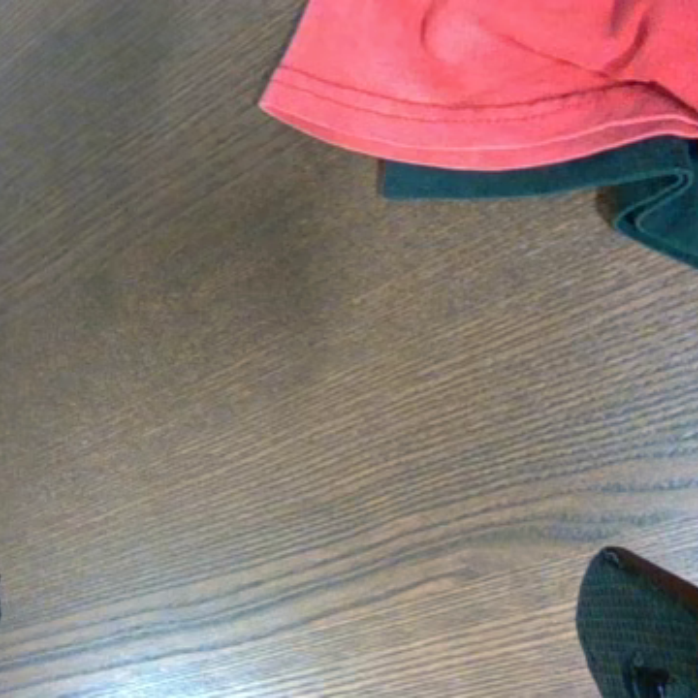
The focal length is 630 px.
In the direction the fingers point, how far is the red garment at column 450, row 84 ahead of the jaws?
158 mm

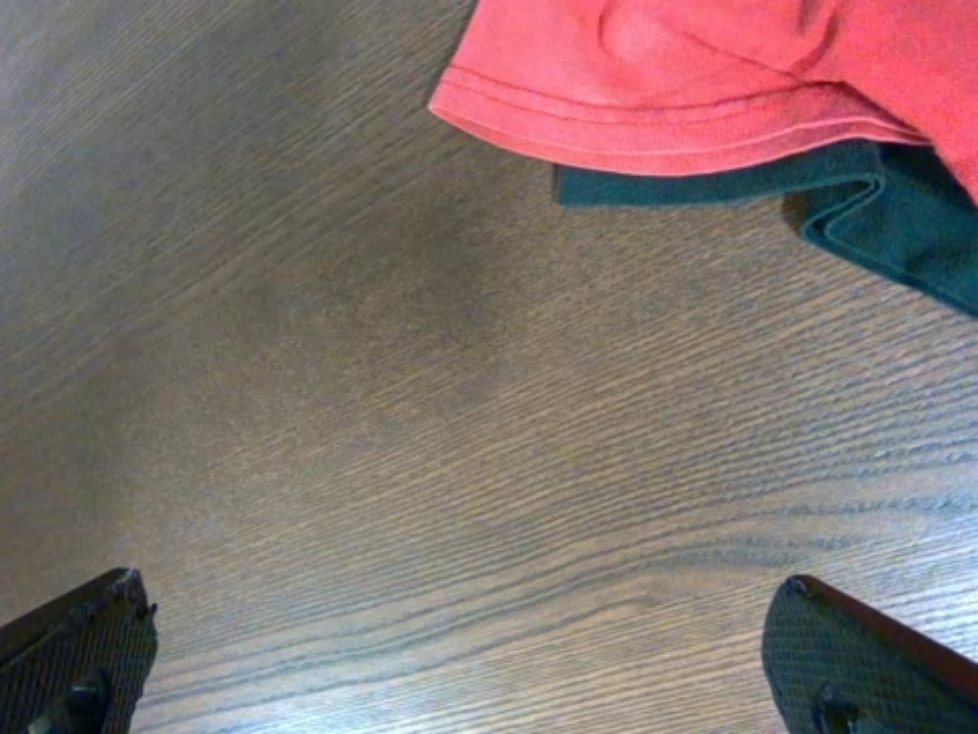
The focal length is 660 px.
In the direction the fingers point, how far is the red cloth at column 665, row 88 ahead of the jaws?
154 mm

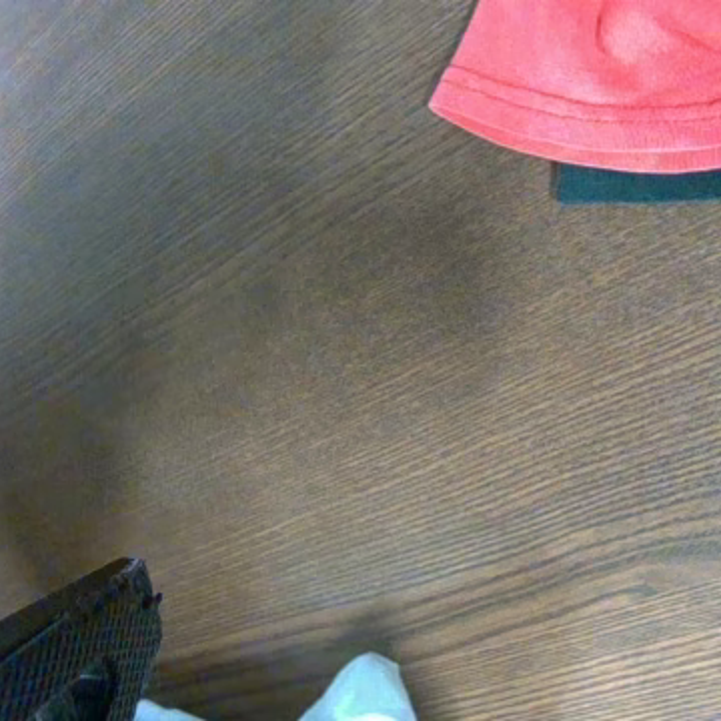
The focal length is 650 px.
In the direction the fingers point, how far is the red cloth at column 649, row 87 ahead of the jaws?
155 mm

